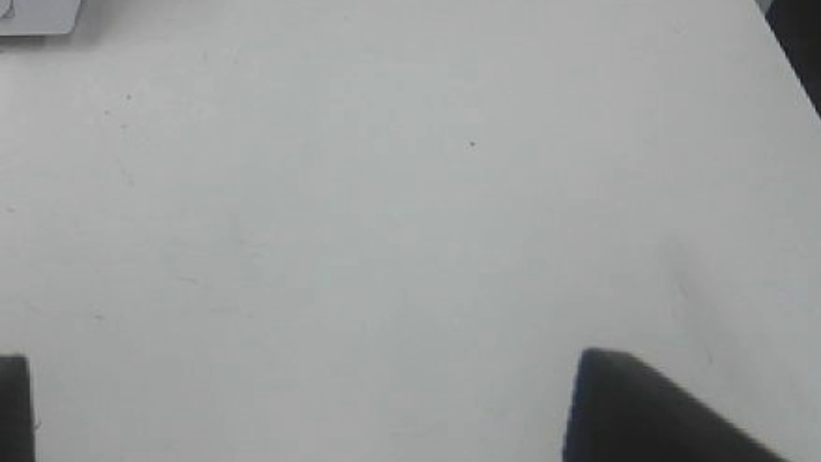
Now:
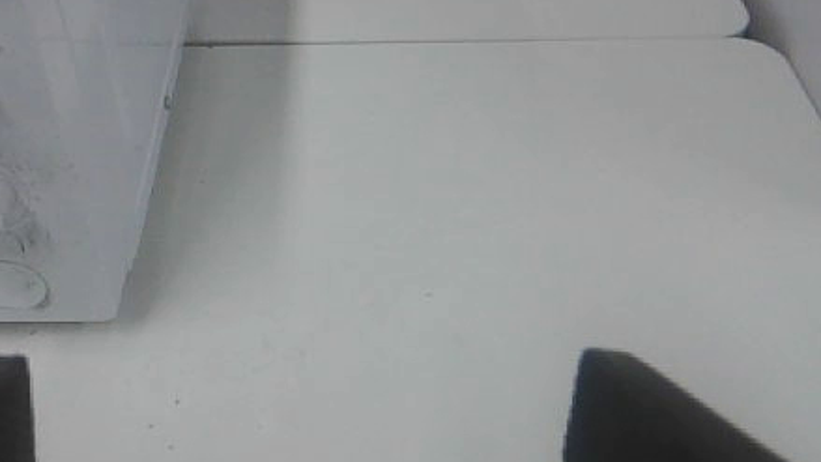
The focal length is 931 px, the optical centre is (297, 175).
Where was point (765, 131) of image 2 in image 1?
out of view
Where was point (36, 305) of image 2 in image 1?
[1, 17]
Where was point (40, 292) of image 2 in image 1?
[4, 2]
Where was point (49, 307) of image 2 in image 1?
[13, 18]
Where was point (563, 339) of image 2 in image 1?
[458, 44]
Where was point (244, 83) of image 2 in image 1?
out of view
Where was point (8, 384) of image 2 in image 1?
on the gripper
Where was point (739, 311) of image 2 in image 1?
[606, 21]
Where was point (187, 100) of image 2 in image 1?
out of view
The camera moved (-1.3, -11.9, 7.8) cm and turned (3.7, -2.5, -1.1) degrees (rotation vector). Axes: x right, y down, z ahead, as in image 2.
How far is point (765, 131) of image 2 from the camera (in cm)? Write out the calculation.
Match in image 1: out of view, so can't triangulate
Depth by eye ≈ 56.0 cm
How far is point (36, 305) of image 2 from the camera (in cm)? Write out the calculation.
Match in image 1: (1, 17)
Lens distortion: small
Without the rotation = (1, 17) rotated by (-3.7, 2.5, 1.1) degrees = (50, 75)
Parallax in y = 75 - 305 = -230 px
Pixels from centre = 75 - 175 = -100 px
Depth = (focal length * move down - pixels from centre * move ahead) / parallax = (931 * (-11.9) - (-100) * 7.8) / (-230) = (-11078.9 - (-780)) / (-230) = -10298.9 / (-230) = 44.8 cm
